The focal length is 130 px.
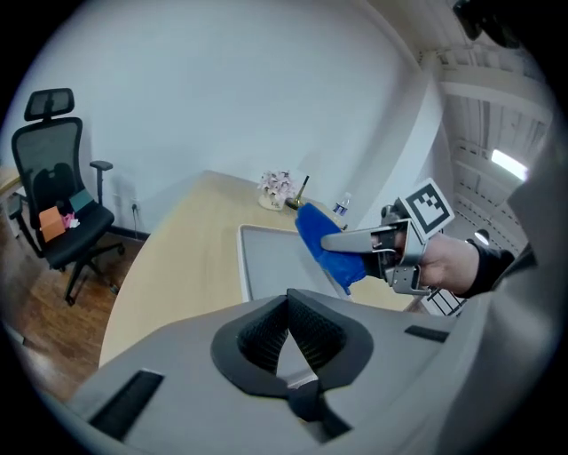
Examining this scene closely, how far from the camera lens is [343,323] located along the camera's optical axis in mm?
58

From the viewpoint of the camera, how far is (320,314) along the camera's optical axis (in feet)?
0.223

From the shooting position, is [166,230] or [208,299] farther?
[166,230]

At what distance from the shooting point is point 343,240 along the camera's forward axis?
182 mm

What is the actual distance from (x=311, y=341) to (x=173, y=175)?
1.106 meters

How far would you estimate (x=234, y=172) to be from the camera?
2.820 feet

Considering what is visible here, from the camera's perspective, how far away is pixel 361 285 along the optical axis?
41.6 cm

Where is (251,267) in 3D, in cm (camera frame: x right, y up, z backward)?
(-7.9, -9.6, -30.2)

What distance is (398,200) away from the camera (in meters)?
0.148

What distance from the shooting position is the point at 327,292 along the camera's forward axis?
32.2 cm

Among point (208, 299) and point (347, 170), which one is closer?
point (208, 299)

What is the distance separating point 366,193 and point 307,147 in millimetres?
722

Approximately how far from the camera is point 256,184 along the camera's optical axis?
3.000 feet

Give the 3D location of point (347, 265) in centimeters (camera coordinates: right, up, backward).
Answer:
(9.2, -5.8, -18.3)

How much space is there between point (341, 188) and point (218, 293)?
1275 millimetres

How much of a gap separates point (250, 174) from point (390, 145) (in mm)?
1281

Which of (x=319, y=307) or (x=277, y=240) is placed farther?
(x=277, y=240)
